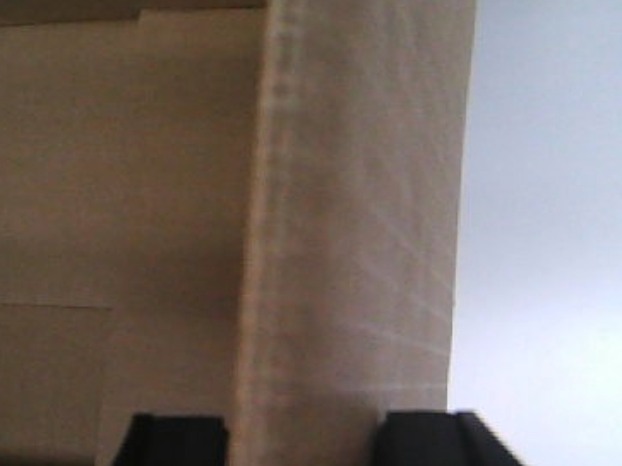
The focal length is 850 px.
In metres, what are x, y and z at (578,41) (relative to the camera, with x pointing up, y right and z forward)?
(0.108, 0.151, 0.487)

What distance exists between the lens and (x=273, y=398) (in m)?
0.075

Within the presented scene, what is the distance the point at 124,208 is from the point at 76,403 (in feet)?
0.277

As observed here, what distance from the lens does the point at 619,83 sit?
1.567 ft

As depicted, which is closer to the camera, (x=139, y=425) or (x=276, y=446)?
(x=276, y=446)

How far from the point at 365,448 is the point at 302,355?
0.028 meters

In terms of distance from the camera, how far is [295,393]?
78 millimetres

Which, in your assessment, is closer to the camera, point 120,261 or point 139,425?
point 139,425

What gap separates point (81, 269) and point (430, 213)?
236 millimetres

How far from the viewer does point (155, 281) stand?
0.347 metres

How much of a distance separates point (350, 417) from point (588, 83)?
0.429m

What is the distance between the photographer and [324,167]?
0.083m

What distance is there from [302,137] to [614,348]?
0.412 m

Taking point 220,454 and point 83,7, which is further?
point 83,7

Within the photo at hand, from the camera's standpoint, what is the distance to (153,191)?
1.163 ft

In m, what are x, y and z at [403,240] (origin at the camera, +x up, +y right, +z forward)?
(-0.001, 0.014, 0.130)

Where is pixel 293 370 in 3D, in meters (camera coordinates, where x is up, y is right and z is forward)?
(-0.013, -0.002, 0.078)

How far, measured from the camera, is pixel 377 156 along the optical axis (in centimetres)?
10.5

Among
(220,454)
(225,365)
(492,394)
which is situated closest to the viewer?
(220,454)

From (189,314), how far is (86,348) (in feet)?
0.166

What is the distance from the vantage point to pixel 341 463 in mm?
92

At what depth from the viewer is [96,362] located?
0.351 m

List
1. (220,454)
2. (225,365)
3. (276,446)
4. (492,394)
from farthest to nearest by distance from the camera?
(492,394)
(225,365)
(220,454)
(276,446)
